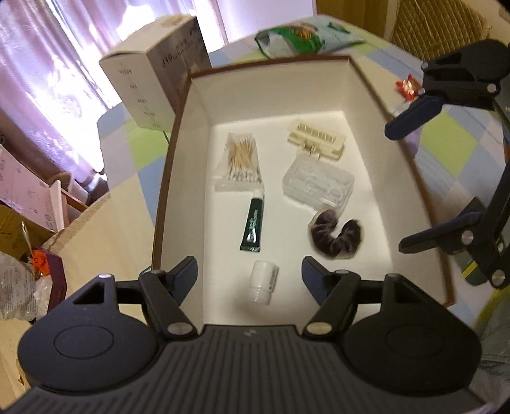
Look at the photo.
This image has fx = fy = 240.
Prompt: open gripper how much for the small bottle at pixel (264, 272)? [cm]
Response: The small bottle at pixel (264, 272): about 2.9cm.

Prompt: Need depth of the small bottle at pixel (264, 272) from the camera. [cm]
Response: It's about 25.7cm away.

